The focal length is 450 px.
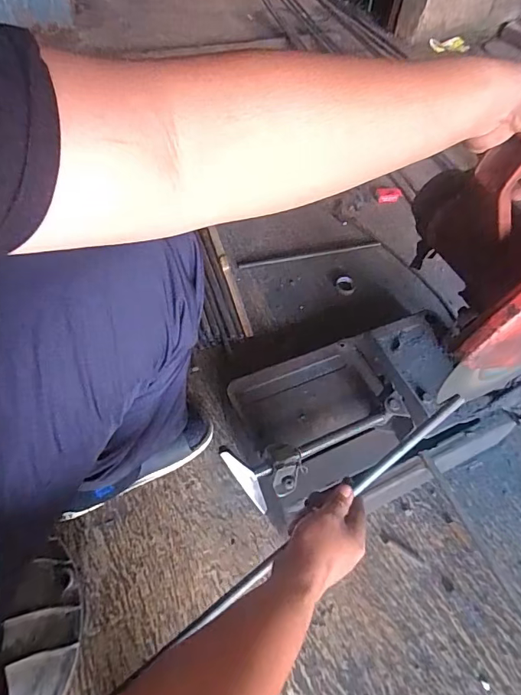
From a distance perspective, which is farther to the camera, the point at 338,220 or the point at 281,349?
the point at 338,220

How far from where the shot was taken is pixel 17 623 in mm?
510

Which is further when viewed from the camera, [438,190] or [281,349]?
[281,349]

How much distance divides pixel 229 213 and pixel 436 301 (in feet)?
2.568

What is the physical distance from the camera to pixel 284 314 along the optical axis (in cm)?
90.9

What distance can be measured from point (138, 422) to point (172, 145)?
0.359 metres

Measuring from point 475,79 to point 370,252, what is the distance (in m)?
0.748

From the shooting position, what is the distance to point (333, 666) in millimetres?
613

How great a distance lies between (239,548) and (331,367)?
1.021 ft

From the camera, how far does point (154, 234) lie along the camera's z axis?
263mm

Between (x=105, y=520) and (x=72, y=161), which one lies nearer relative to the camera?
(x=72, y=161)

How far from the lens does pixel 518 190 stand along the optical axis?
1.252ft

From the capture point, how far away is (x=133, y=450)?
58.1 cm

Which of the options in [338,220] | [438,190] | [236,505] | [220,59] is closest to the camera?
[220,59]

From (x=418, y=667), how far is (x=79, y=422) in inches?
21.67

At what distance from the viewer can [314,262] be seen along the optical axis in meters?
0.979

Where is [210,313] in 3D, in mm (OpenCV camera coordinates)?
(-96, -69, 850)

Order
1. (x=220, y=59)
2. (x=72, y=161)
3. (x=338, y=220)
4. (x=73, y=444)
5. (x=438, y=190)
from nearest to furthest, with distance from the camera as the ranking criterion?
(x=72, y=161)
(x=220, y=59)
(x=73, y=444)
(x=438, y=190)
(x=338, y=220)

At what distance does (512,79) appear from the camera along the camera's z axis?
0.284 meters

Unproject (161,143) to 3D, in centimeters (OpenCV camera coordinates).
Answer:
(-5.0, -10.3, 21.6)

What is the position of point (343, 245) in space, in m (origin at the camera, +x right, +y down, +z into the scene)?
(0.194, -0.241, 1.017)

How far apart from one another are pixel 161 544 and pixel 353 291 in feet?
1.938

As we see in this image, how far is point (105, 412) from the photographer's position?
0.398 metres
